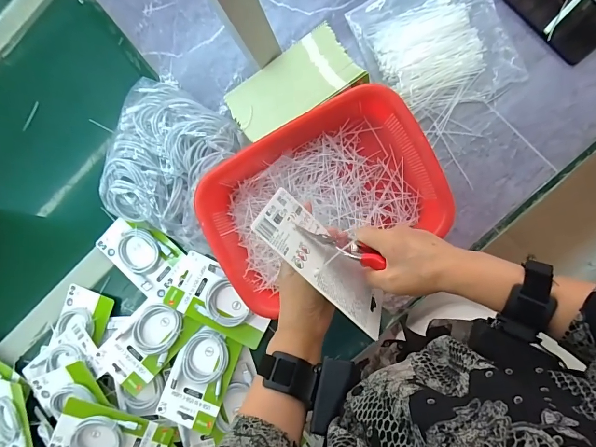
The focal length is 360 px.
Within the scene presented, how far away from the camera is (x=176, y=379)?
0.602m

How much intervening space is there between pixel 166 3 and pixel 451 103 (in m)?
0.529

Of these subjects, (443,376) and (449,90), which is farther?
(449,90)

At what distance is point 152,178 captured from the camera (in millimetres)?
585

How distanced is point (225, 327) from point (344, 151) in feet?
1.135

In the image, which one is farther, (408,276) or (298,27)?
(298,27)

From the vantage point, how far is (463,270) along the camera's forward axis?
34.0cm

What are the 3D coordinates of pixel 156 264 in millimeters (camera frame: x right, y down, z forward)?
(-246, 72, 643)

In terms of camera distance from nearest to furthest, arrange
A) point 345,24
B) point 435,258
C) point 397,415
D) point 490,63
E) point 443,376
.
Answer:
point 397,415 → point 443,376 → point 435,258 → point 490,63 → point 345,24

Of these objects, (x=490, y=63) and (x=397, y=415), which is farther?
(x=490, y=63)

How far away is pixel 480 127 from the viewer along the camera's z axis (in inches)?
21.65

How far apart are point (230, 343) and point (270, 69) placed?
0.440 metres

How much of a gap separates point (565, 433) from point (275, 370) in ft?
0.784

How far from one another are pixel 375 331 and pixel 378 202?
0.769 feet

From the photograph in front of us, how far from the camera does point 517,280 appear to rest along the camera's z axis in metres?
0.312

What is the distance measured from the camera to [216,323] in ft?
1.960

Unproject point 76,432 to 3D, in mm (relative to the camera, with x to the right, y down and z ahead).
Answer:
(-365, 346, 614)

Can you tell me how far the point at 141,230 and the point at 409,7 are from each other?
57.4 centimetres

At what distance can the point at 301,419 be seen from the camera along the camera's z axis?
1.168ft

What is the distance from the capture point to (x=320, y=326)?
15.39 inches

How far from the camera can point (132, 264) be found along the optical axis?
0.648m

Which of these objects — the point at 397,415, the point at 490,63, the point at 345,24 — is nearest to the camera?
the point at 397,415

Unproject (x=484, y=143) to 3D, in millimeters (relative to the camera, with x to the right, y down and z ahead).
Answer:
(292, -125, 549)
